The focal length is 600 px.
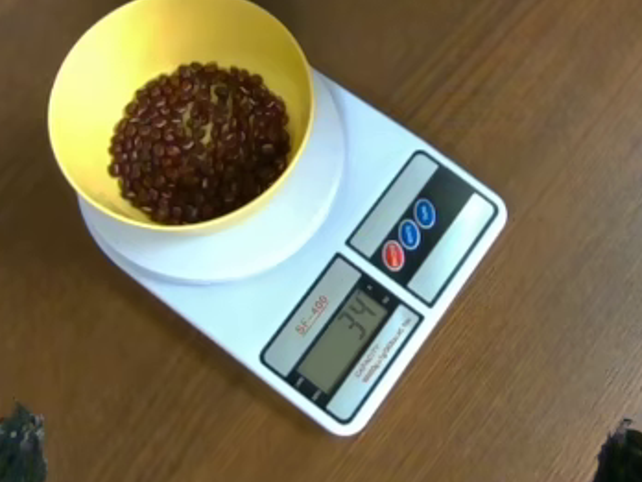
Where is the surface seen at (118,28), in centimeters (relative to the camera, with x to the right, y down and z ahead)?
(-9.7, -10.2, 28.8)

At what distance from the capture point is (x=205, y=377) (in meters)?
0.317

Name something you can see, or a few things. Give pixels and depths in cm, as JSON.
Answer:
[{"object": "scale", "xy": [375, 133], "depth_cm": 33.1}]

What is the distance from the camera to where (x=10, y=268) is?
33.9cm

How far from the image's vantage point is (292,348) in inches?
11.84

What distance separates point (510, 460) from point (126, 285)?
22.4cm

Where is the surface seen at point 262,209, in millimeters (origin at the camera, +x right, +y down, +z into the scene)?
(-27, -14, 276)

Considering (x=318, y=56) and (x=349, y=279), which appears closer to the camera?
(x=349, y=279)

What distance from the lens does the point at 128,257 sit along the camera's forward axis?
303 millimetres

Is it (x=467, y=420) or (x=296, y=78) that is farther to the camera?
(x=467, y=420)

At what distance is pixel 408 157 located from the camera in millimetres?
327

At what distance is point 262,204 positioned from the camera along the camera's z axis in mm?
266

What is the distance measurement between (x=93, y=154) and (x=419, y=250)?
17.1cm

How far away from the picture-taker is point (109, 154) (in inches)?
11.95

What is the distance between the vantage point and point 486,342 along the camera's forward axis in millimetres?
319

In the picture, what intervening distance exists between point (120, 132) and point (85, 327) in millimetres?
108

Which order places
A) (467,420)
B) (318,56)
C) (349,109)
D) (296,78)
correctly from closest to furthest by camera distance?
(296,78) → (467,420) → (349,109) → (318,56)

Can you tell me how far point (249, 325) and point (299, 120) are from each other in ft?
0.345
